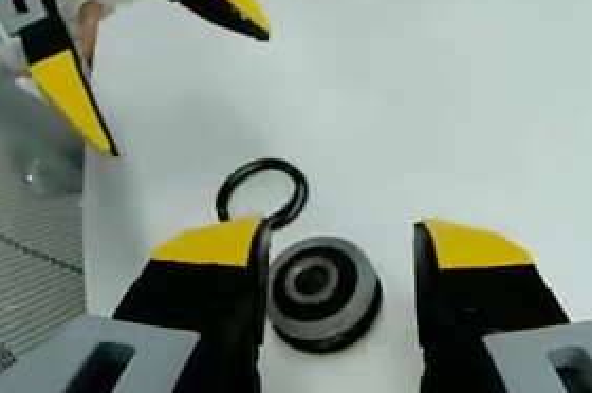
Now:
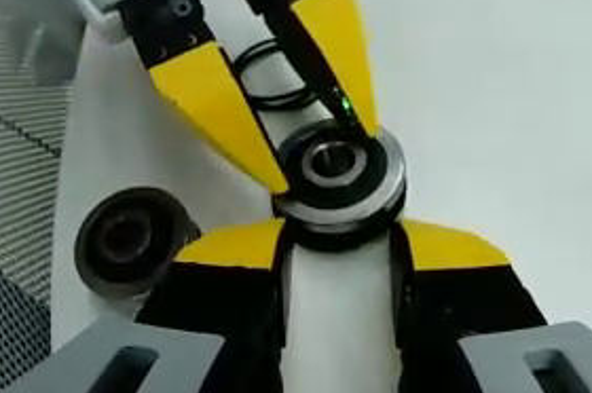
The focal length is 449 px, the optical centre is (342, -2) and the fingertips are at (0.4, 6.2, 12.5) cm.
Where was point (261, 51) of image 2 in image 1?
[249, 172]
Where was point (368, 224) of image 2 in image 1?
[349, 334]
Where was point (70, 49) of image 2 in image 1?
[69, 179]
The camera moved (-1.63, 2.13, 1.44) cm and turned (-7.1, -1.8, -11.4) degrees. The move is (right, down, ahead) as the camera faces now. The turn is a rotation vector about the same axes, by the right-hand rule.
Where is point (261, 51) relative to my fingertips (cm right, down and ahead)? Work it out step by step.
In image 1: (249, 172)
Lens distortion: too large to triangulate
Estimated depth ≈ 20.7 cm
Right of the camera = (x − centre x) × depth ÷ focal length = (261 − 342) × 20.7 ÷ 449 = -3.7 cm
Down from the camera = (y − centre y) × depth ÷ focal length = (51 − (-2)) × 20.7 ÷ 449 = 2.4 cm
From the fingertips = (right, down, depth) − fingertips = (-3.7, 2.4, 20.7) − (0.4, 6.2, 12.5) = (-4.1, -3.8, 8.2) cm
Between the fingers? no
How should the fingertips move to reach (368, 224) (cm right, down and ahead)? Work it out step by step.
In image 1: (349, 334)
Lens distortion: too large to triangulate
Estimated depth ≈ 11.5 cm
Right of the camera ≈ 0.7 cm
Down from the camera ≈ 6.4 cm
From the fingertips = (right, down, depth) − fingertips = (0.7, 6.4, 11.5) − (0.4, 6.2, 12.5) = (0.3, 0.2, -1.0) cm
Between the fingers? yes
